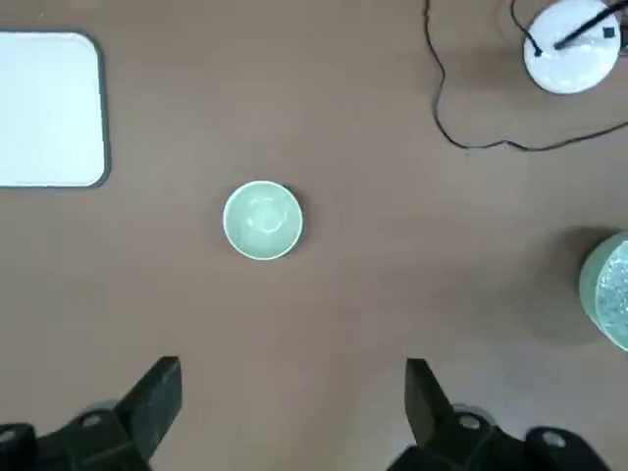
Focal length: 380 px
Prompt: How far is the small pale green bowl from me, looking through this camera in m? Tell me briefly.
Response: Depth: 0.625 meters.

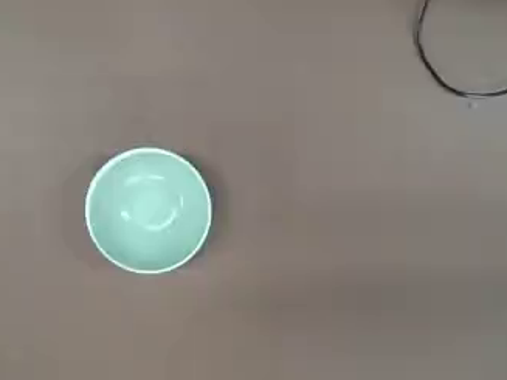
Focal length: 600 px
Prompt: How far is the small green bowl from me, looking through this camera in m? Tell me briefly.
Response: Depth: 0.621 meters.

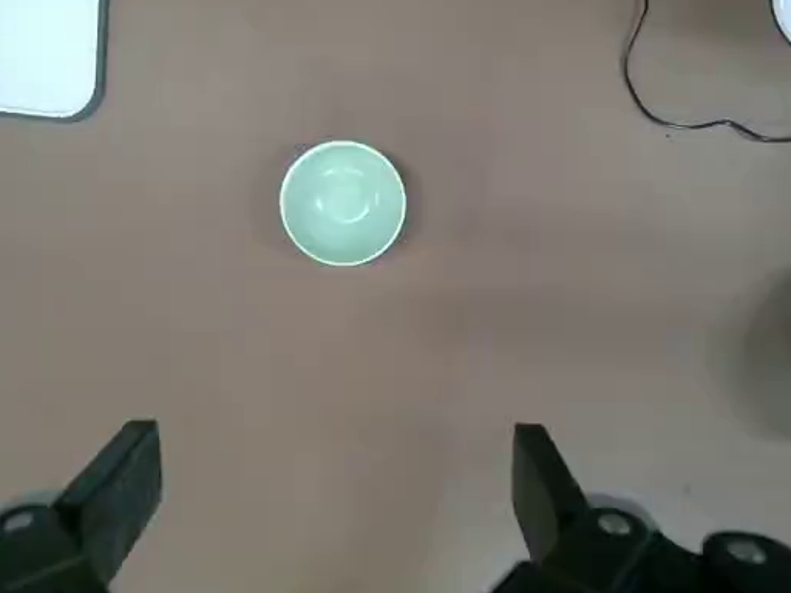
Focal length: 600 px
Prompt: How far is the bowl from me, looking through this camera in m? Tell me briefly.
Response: Depth: 0.623 meters.

